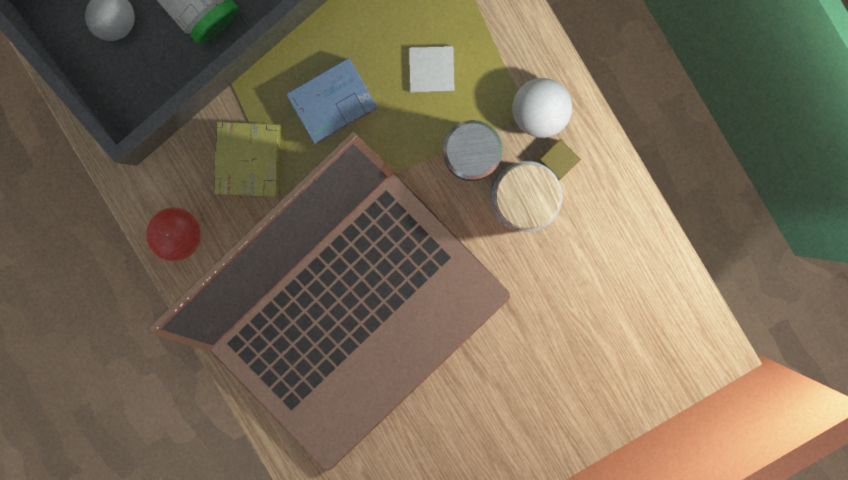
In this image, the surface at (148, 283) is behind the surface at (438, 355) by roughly 0.81 m.
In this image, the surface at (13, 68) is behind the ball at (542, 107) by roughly 0.87 m.
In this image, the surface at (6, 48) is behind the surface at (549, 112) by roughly 0.87 m.
